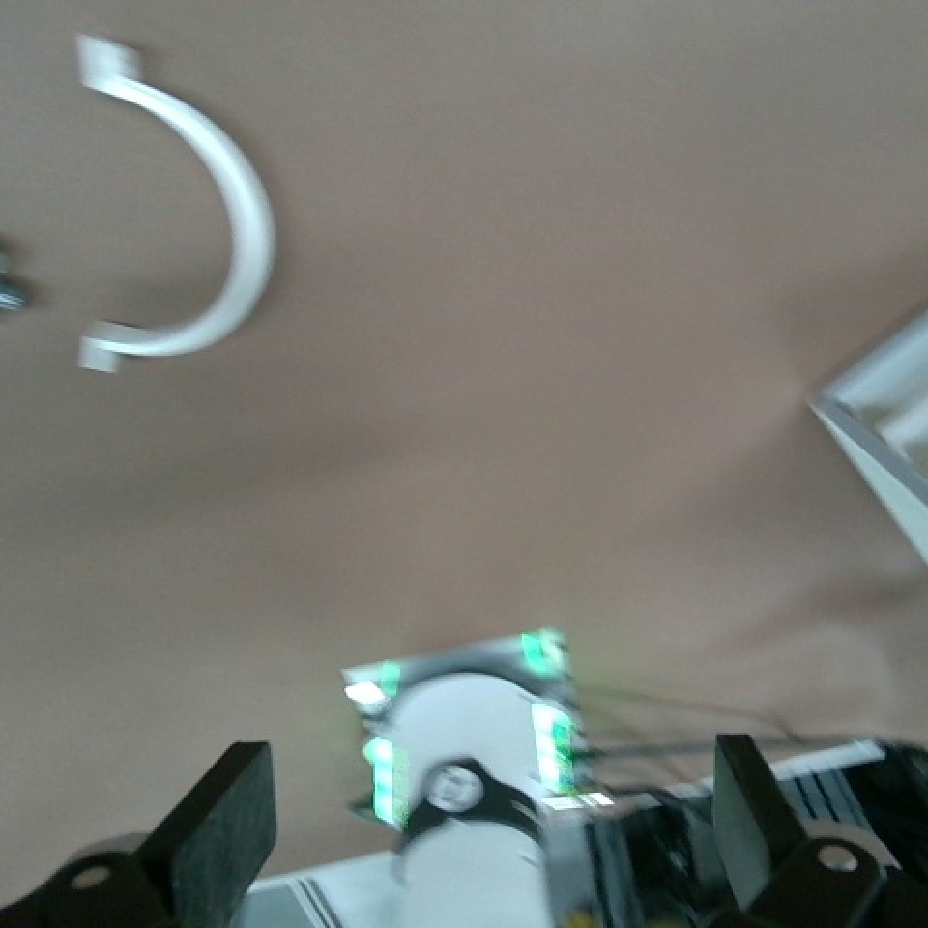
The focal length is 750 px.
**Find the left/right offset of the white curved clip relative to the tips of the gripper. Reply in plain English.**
I'd say 23.1cm to the left.

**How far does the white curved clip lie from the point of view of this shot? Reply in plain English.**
40.9cm or so.

